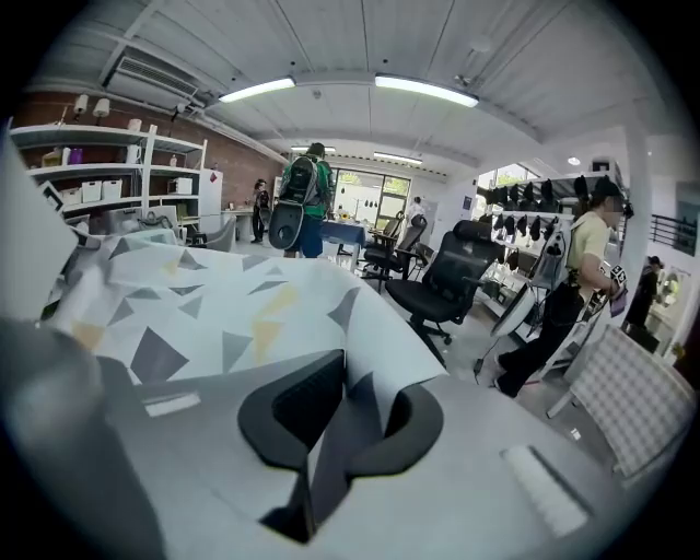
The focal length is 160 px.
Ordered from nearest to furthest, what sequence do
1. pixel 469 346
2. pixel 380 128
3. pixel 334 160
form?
pixel 469 346, pixel 380 128, pixel 334 160

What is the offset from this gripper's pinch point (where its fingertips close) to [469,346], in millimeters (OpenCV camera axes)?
(1149, 644, 1163)

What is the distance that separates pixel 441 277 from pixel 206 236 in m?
2.071

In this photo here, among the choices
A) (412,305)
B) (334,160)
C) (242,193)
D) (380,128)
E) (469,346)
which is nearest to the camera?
(412,305)

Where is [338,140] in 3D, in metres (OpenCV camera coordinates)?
(-0.257, -3.236, 3.379)

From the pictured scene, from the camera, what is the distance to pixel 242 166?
3526 mm

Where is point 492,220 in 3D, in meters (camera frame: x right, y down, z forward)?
(2.177, -0.791, 1.954)

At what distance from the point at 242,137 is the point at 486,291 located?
5850mm

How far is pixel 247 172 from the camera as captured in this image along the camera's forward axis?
3.797m

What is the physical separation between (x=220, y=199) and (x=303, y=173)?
2.571 m

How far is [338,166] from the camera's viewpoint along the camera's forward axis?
4.901m

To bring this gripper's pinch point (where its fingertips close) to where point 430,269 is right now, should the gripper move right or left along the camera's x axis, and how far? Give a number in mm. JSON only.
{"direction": "right", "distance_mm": 714}

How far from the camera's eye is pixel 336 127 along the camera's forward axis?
9.858 feet

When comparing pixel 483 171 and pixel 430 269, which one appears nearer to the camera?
pixel 430 269

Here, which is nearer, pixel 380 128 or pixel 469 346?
pixel 469 346

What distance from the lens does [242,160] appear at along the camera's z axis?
11.262 feet

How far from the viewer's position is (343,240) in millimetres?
1921

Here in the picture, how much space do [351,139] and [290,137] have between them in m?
1.590

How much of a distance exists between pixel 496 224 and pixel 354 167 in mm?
4498

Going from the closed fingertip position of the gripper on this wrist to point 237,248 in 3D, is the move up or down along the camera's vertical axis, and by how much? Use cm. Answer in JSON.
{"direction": "up", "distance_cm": 58.5}

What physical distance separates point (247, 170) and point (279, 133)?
4.583ft

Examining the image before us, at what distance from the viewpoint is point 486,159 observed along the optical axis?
2.671 metres

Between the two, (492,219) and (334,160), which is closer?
(492,219)

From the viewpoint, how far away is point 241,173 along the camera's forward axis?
3.564 metres

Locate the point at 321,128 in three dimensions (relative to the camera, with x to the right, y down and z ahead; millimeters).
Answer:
(-659, -3396, 3101)

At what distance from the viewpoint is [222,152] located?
2735 millimetres

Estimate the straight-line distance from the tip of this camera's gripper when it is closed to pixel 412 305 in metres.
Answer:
0.944
